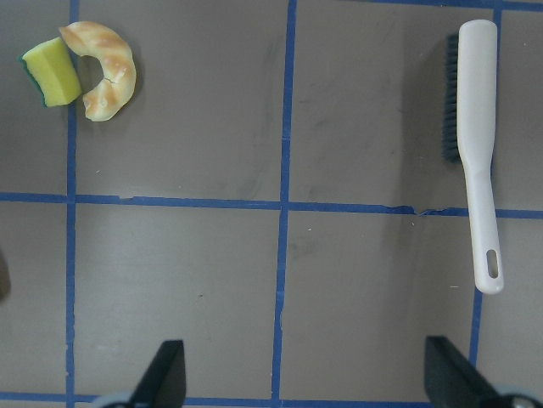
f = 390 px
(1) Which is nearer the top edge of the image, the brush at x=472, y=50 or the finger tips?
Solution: the brush at x=472, y=50
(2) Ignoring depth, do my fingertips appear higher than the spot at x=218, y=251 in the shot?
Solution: no
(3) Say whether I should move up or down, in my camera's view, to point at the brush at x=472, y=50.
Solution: up
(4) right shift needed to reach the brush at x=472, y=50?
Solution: yes
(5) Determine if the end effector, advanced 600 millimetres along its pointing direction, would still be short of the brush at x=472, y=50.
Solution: no
